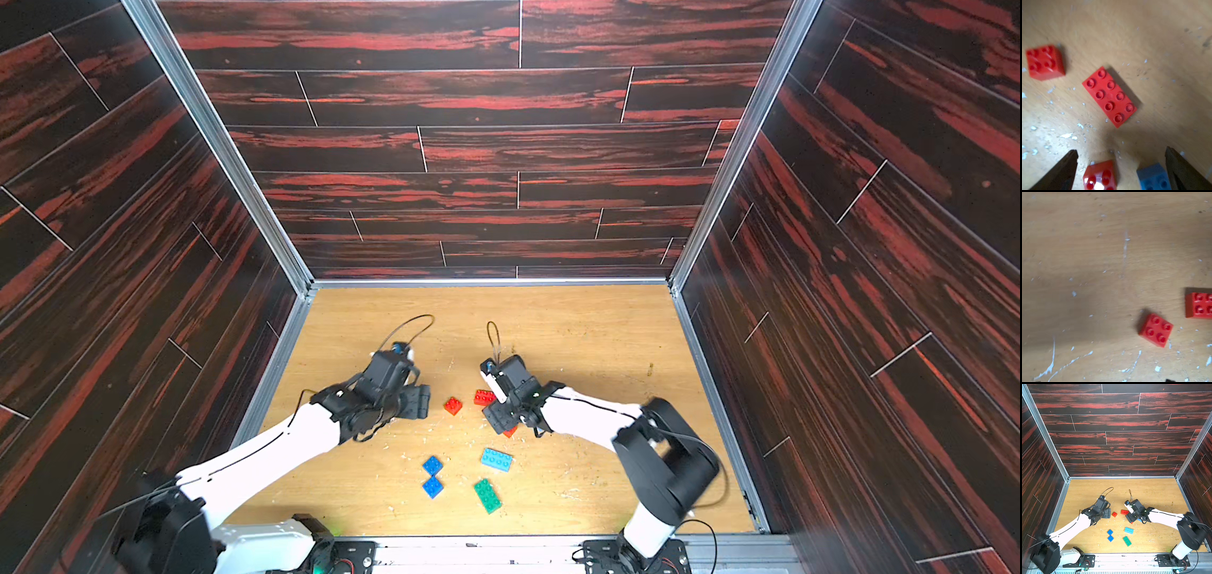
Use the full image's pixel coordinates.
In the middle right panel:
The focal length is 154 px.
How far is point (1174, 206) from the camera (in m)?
0.252
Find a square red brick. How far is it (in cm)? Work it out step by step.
Position in the image: (1156, 330)
Endpoints: (1150, 341), (1162, 318)
Size in pixels = √((1162 - 1150)² + (341 - 318)²) = 26 px
Actual size ≈ 3.3 cm
Distance from the camera = focal length × actual size / size in pixels = 154 × 3.3 / 26 = 19.5 cm
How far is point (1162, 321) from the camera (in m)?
0.202
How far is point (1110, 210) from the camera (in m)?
0.245
